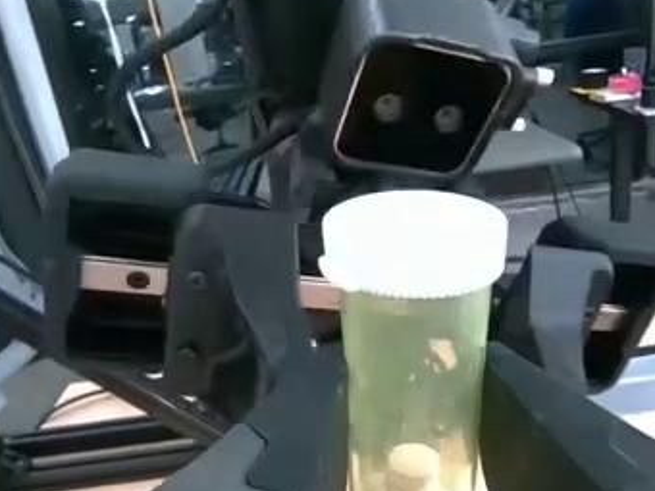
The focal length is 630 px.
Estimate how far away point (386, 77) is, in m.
0.160
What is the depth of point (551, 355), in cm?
12.9
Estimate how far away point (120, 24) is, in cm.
335.1
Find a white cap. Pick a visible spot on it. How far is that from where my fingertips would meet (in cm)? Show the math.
Where the fingertips would meet: pixel (419, 366), depth ≈ 10.9 cm
White cap: pixel (417, 241), depth ≈ 9.1 cm
Forward = object depth − fingertip depth = 9.1 − 10.9 = -1.8 cm
Right of the fingertips ≈ -0.2 cm
Down from the fingertips ≈ -2.1 cm
Distance = √(forward² + right² + down²) = √((-1.8)² + (-0.2)² + (-2.1)²) = 2.8 cm
